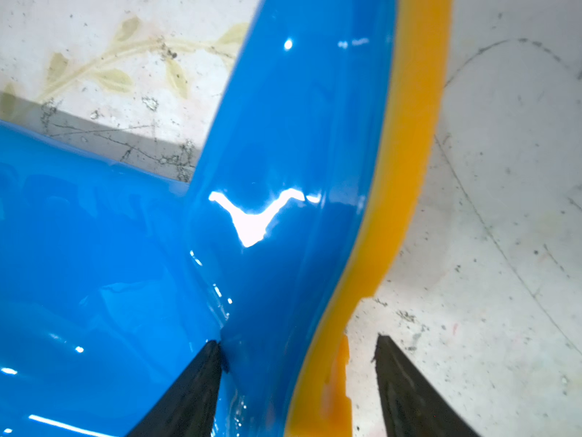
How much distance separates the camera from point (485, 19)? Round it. Looks like 13 cm.
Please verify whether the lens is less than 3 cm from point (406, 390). No.
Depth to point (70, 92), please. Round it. About 17 cm.
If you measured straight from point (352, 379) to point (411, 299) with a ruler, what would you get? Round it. About 6 cm, straight-line.
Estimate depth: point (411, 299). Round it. 15 cm.
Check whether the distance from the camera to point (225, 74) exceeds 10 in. No.
